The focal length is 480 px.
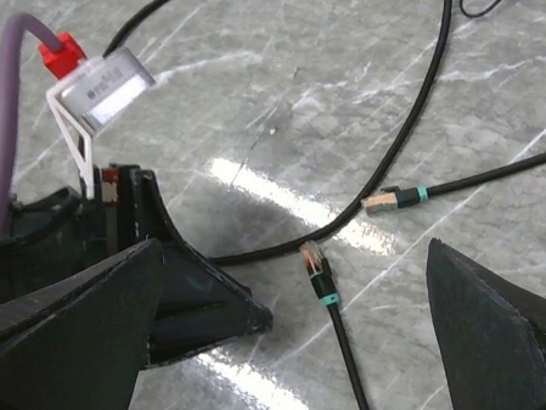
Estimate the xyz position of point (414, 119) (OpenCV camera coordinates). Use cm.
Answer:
(10.2, -6.1, 33.8)

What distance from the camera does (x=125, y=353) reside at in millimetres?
124

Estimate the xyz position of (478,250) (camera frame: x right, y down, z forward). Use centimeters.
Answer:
(13.3, 2.9, 30.2)

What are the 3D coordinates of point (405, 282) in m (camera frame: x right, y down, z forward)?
(0.087, 0.051, 0.311)

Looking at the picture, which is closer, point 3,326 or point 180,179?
point 3,326

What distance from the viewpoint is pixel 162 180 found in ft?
1.295

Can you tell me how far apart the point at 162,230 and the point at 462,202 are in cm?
19.5

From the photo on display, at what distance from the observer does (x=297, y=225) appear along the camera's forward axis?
0.347m

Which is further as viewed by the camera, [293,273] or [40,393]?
[293,273]

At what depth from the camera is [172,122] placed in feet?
1.342

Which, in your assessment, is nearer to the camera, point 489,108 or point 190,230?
point 489,108

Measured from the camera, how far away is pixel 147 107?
16.60 inches

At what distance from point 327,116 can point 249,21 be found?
0.121 m

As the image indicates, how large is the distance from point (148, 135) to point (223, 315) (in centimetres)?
19.9

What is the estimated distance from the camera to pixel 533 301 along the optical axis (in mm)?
92

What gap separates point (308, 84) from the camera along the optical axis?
0.378 metres

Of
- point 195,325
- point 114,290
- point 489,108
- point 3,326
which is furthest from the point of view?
point 489,108

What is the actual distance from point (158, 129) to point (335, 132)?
15.3 centimetres

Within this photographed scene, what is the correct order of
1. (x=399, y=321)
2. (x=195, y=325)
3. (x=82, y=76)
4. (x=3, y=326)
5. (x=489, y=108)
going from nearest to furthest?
(x=3, y=326)
(x=82, y=76)
(x=195, y=325)
(x=399, y=321)
(x=489, y=108)

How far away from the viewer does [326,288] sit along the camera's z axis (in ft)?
1.033

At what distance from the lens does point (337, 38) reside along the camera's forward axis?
382 mm

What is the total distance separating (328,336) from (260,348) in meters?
0.048

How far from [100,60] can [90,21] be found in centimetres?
28.5
